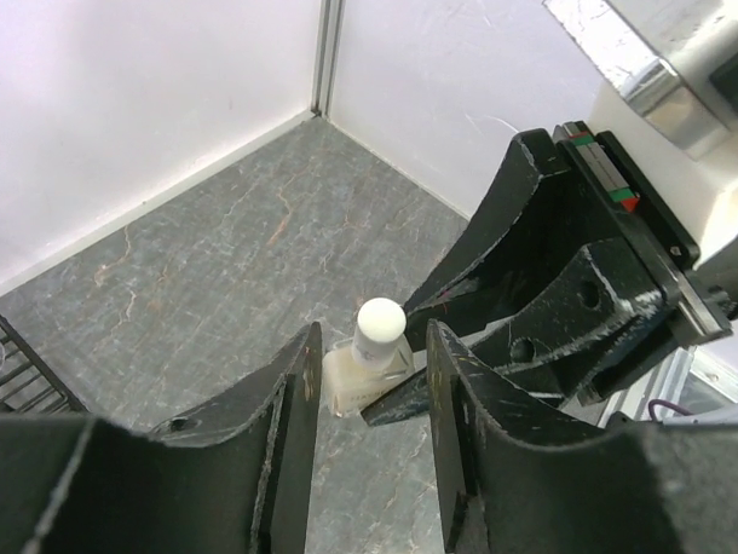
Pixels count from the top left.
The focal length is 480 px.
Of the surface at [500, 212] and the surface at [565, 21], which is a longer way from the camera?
Between the surface at [500, 212] and the surface at [565, 21], the one lying at greater depth is the surface at [500, 212].
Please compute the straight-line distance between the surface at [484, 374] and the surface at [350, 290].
Measured in 3D, the distance from the surface at [484, 374] to the surface at [350, 290] is 61.2 cm.
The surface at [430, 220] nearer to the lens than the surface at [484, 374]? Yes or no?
no
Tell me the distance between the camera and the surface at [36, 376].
The surface at [36, 376] appears at a camera distance of 55.4 cm.
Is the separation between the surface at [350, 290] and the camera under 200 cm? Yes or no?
yes
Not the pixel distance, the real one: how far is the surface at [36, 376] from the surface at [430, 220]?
Going straight from the surface at [36, 376] to the surface at [430, 220] covers 60.1 cm.
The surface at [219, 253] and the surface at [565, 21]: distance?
In the real scene, the surface at [219, 253] and the surface at [565, 21] are separated by 66.2 cm, point to point.
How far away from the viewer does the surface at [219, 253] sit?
The depth of the surface at [219, 253] is 70.9 cm.
